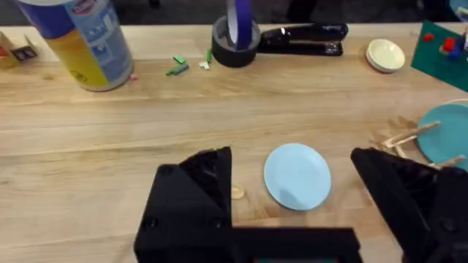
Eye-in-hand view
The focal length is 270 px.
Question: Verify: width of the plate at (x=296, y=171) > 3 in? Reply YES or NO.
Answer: YES

